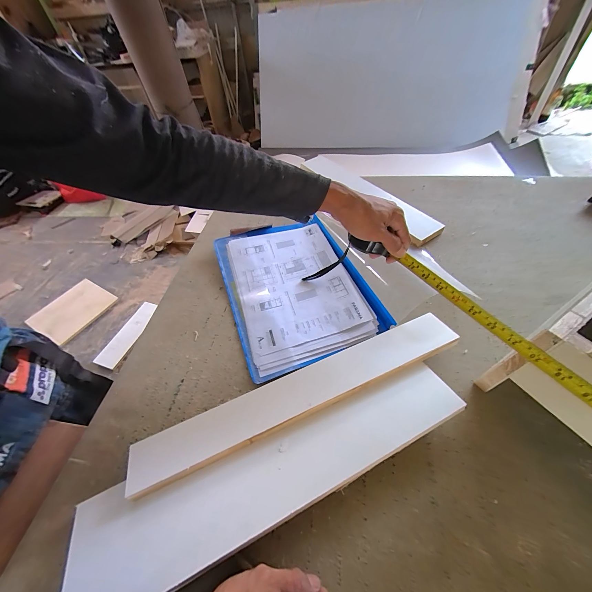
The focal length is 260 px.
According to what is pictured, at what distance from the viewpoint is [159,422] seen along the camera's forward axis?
384 millimetres

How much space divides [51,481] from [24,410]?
0.10 meters

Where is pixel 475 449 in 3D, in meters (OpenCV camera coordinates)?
(0.239, 0.204, 0.340)

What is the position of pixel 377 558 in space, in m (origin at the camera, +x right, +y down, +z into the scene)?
(0.091, 0.291, 0.284)

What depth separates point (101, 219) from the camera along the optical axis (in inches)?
83.92

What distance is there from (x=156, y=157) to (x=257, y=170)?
0.12m

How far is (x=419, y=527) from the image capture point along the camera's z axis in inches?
11.65

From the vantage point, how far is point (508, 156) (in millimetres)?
1999

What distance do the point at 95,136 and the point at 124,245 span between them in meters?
1.99

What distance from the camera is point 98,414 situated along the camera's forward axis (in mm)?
397

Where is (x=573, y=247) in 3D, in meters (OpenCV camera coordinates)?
(0.570, -0.098, 0.525)

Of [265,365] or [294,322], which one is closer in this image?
[265,365]

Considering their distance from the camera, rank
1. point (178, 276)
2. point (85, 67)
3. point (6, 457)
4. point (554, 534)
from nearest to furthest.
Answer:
point (85, 67) < point (554, 534) < point (6, 457) < point (178, 276)

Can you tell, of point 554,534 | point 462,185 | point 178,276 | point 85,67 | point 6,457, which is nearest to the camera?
point 85,67

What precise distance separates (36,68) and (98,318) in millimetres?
1648

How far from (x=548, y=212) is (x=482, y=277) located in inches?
11.07

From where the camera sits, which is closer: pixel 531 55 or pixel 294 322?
pixel 294 322

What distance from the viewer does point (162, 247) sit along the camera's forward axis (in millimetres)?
1815

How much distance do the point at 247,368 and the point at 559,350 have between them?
390 millimetres

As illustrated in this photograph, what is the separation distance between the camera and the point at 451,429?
1.160ft

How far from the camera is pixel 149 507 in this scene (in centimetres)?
30.2

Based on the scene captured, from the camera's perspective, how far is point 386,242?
14.53 inches

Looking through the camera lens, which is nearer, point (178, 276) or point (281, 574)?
point (281, 574)
